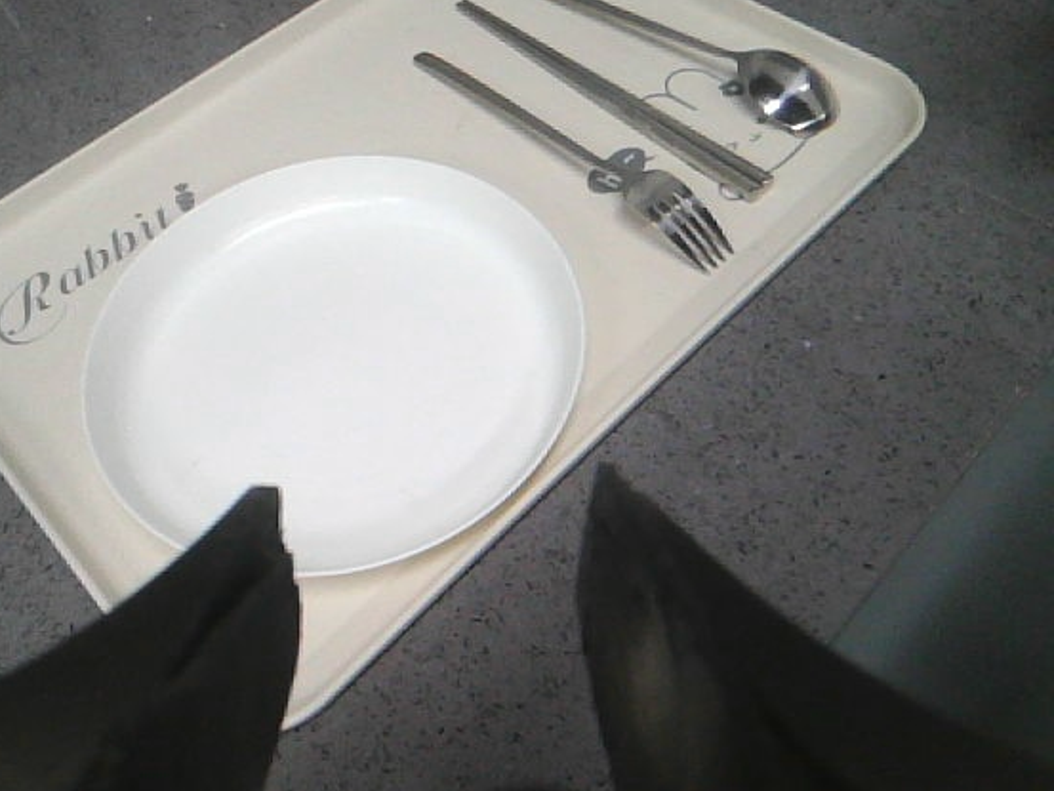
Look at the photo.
> What's the actual width across the white plate? No need to be exact.
Close to 18 cm.
